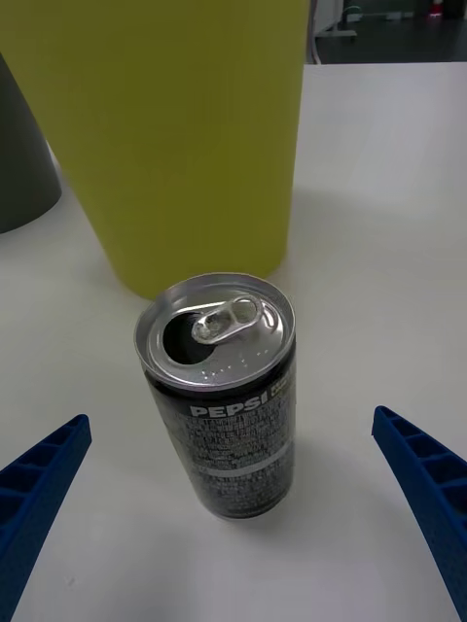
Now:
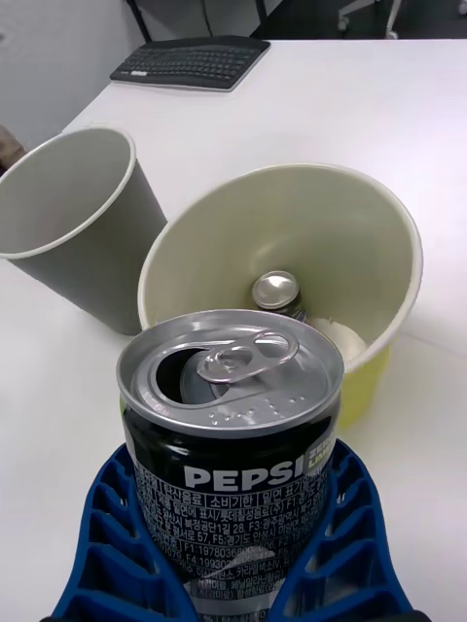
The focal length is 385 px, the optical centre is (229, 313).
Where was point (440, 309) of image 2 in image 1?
[348, 188]
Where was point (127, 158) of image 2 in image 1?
out of view
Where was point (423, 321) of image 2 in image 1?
[332, 196]
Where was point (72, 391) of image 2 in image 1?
out of view
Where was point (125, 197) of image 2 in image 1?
out of view
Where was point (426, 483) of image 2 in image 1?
[366, 321]
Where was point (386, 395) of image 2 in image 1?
[300, 252]
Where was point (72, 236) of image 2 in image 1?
out of view
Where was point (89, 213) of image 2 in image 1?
out of view
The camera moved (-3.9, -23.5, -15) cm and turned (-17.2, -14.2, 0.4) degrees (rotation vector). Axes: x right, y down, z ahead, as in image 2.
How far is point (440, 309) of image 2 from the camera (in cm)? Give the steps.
Match in image 1: (348, 188)
Lens distortion: small
Corrected for the turn = (348, 188) rotated by (17.2, 14.2, -0.4) degrees = (497, 10)
Shift in y = 10 − 309 = -299 px
Pixels from centre = 10 − 313 = -303 px
Depth = (focal length × move down − pixels from centre × move ahead) / shift = (385 × (-23.5) − (-303) × (-15)) / (-299) = (-9047.5 − 4545) / (-299) = -13592.5 / (-299) = 45.5 cm
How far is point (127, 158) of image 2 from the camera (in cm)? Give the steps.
Match in image 1: out of view, so can't triangulate
Estimated depth ≈ 44.9 cm
